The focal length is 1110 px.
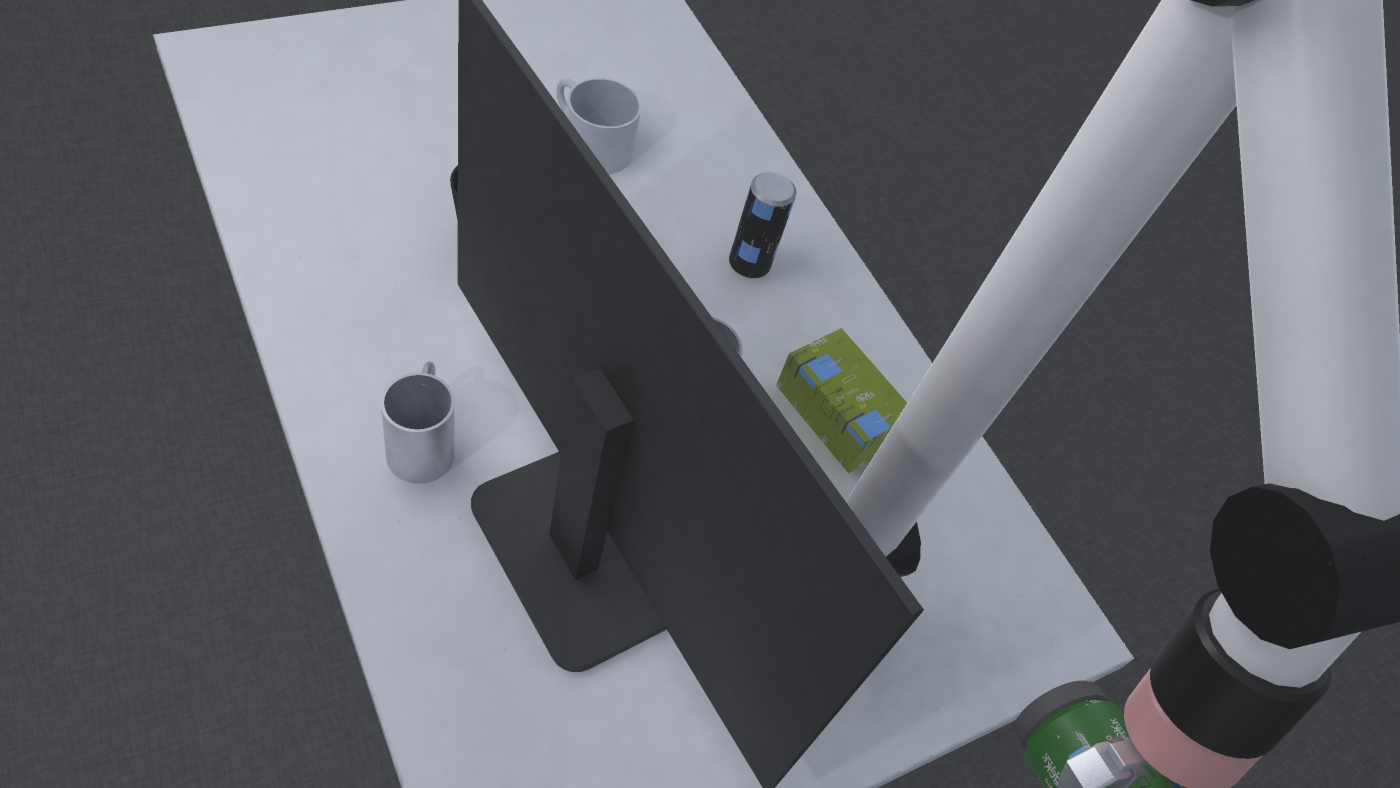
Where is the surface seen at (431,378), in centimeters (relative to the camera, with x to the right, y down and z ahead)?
(-26.1, -1.5, 108.1)

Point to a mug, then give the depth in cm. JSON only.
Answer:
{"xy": [603, 111], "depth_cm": 143.9}

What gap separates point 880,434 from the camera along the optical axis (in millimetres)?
1181

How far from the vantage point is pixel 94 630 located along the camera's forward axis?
1.781 metres

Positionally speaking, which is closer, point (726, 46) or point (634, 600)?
point (634, 600)

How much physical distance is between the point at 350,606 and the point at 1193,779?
0.731 metres

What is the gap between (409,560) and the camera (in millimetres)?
1073

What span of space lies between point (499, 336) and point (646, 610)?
305 mm

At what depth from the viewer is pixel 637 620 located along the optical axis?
1069mm

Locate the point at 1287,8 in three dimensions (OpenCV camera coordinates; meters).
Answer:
(0.253, -0.166, 0.480)

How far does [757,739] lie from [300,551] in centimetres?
125.9

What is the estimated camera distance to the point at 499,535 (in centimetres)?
109.3

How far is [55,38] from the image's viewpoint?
2494 mm

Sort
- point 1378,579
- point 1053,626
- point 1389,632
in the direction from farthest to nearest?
point 1389,632
point 1053,626
point 1378,579

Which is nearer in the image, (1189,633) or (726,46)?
(1189,633)

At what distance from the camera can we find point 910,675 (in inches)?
43.24

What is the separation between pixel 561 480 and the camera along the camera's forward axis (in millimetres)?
1005

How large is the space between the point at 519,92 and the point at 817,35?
91.56 inches

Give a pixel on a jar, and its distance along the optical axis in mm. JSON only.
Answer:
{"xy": [1072, 730], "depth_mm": 707}
